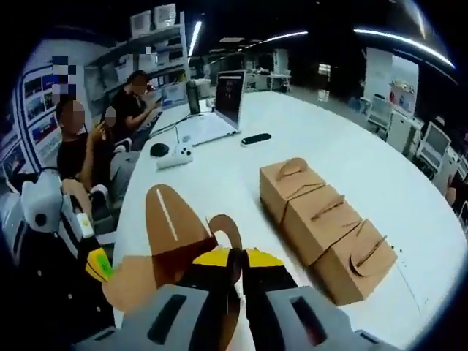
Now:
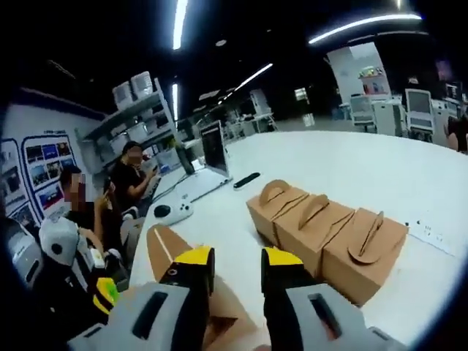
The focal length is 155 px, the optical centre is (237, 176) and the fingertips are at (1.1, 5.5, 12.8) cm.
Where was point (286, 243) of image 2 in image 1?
[291, 225]
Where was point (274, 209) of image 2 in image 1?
[290, 188]
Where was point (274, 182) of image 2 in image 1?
[296, 160]
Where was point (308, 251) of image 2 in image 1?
[315, 244]
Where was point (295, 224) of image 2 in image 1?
[309, 214]
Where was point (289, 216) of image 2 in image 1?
[304, 202]
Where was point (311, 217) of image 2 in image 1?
[325, 211]
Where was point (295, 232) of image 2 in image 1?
[307, 221]
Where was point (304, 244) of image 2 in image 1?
[313, 236]
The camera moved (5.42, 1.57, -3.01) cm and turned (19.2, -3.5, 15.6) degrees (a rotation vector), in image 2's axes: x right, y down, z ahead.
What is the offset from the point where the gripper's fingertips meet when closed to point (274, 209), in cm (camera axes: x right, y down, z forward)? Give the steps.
Match in image 1: (290, 188)
Lens distortion: small
With the camera's turn undone = (290, 188) rotated by (-19.2, 3.5, -15.6) degrees = (314, 226)
Disparity in x = 314 − 274 = 40 px
Pixels from centre = 314 − 237 = 77 px
Depth = (focal length × move right − pixels from centre × move ahead) ÷ disparity = (155 × 5.42 − 77 × (-3.01)) ÷ 40 = (840.1 − (-231.77)) ÷ 40 = 1071.87 ÷ 40 = 26.8 cm
Right of the camera ≈ 6.7 cm
Down from the camera ≈ 5.9 cm
From the fingertips = (right, down, depth) − fingertips = (6.7, 5.9, 26.8) − (1.1, 5.5, 12.8) = (5.6, 0.4, 14.0) cm
Is that point where the fingertips would close? no
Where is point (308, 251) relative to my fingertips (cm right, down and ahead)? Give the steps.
Match in image 1: (315, 244)
Lens distortion: too large to triangulate
Estimated depth ≈ 16.6 cm
Right of the camera ≈ 9.2 cm
Down from the camera ≈ 9.6 cm
From the fingertips = (right, down, depth) − fingertips = (9.2, 9.6, 16.6) − (1.1, 5.5, 12.8) = (8.1, 4.1, 3.8) cm
Is that point where the fingertips would close? no
